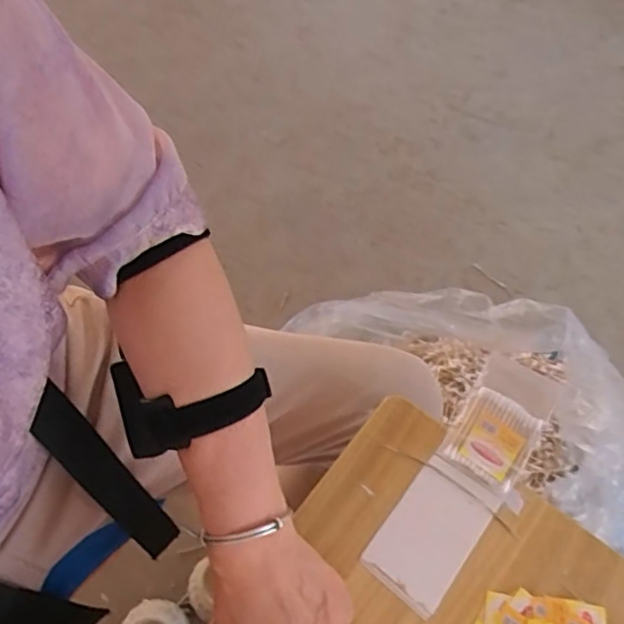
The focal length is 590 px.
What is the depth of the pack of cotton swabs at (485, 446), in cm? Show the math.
Opposite edges: (456, 418), (528, 461)
Real size ≈ 6.8 cm
Size in pixels = √((528 − 456)² + (461 − 418)²) = 84 px
Depth = focal length × real size ÷ size in pixels = 590 × 6.8 ÷ 84 = 47.8 cm
